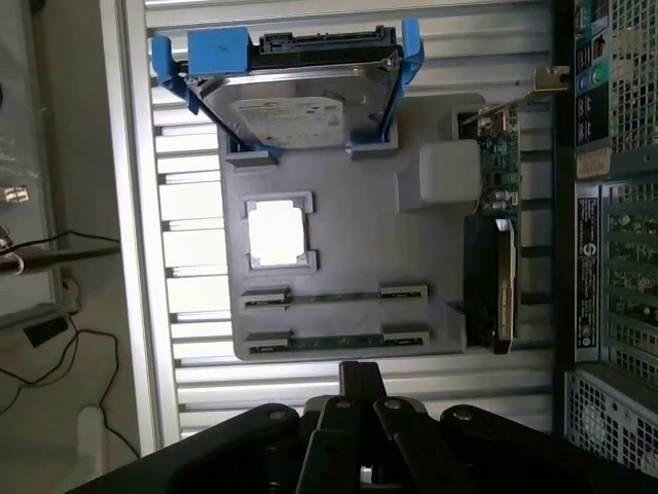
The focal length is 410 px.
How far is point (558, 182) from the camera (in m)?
0.314
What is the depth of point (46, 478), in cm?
129.9
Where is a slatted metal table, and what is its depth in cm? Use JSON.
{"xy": [226, 386], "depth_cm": 35.3}
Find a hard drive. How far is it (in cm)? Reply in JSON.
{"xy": [298, 109], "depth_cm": 22.6}
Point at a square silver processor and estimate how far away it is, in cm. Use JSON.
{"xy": [278, 231], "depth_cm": 32.0}
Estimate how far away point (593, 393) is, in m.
0.300
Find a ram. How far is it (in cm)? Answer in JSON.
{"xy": [335, 338], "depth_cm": 33.3}
